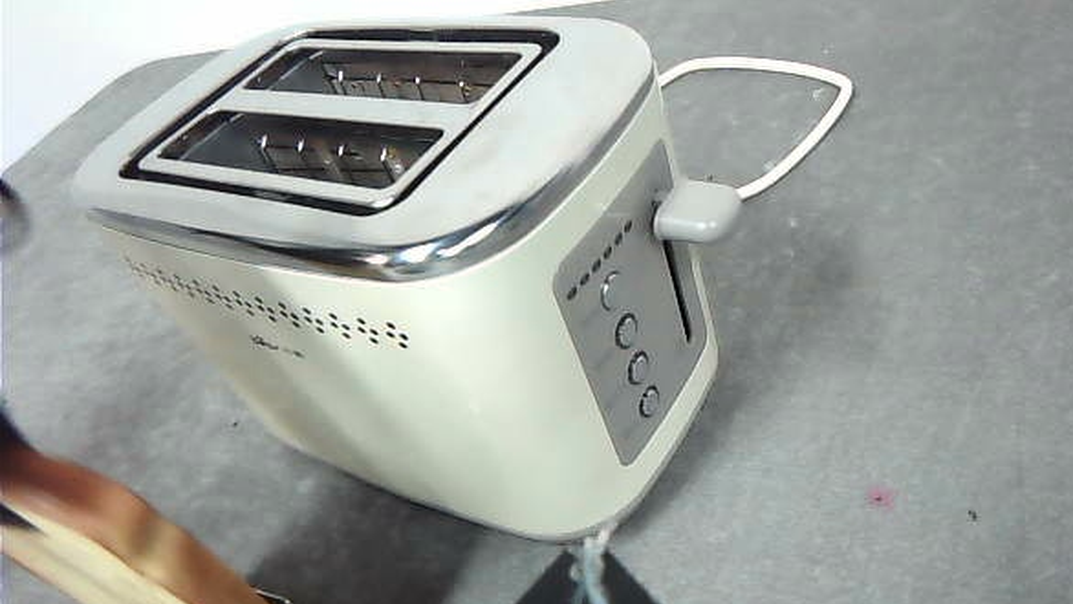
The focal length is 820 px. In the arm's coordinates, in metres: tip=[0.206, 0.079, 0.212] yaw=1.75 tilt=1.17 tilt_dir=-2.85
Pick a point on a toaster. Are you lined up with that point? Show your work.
Toaster: at (422, 233)
Going straight down, the gripper lands: below the picture
Offset right in the picture ~ -0.061 m
Offset up in the picture ~ 0.141 m
Picture right, in the arm's axes = (cos(yaw), sin(yaw)) = (cos(1.75), sin(1.75)) = (-0.178, 0.984)
Picture up, in the arm's axes = (-sin(yaw), cos(yaw)) = (-0.984, -0.178)
Move = offset right * picture right + offset up * picture up = -0.061 * (-0.178, 0.984) + 0.141 * (-0.984, -0.178) = (-0.128, -0.085) m
Target = tip + move = (0.206, 0.079) + (-0.128, -0.085) = (0.078, -0.006) m
Length of the move = sqrt((-0.128)**2 + (-0.085)**2) = 0.154 m
Lined up (within 0.02 m)? 0.154 >= 0.02, so no
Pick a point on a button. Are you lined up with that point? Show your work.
Button: at (628, 326)
Going straight down, the gripper lands: below the picture
Offset right in the picture ~ -0.011 m
Offset up in the picture ~ 0.168 m
Picture right, in the arm's axes = (cos(yaw), sin(yaw)) = (cos(1.75), sin(1.75)) = (-0.178, 0.984)
Picture up, in the arm's axes = (-sin(yaw), cos(yaw)) = (-0.984, -0.178)
Move = offset right * picture right + offset up * picture up = -0.011 * (-0.178, 0.984) + 0.168 * (-0.984, -0.178) = (-0.163, -0.041) m
Target = tip + move = (0.206, 0.079) + (-0.163, -0.041) = (0.043, 0.038) m
Length of the move = sqrt((-0.163)**2 + (-0.041)**2) = 0.168 m
Lined up (within 0.02 m)? 0.168 >= 0.02, so no
